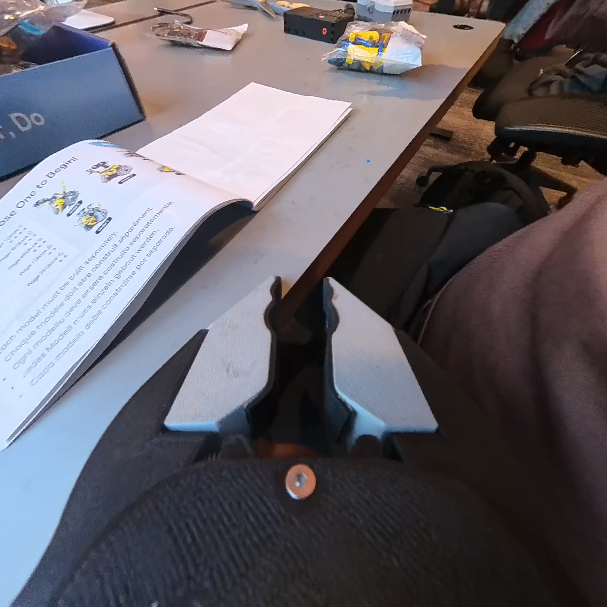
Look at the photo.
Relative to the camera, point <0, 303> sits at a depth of 5.3 inches.
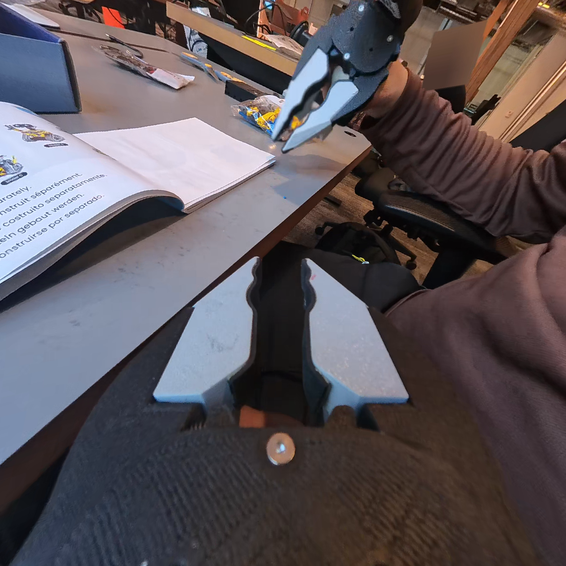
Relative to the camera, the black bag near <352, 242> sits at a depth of 32.6 inches.
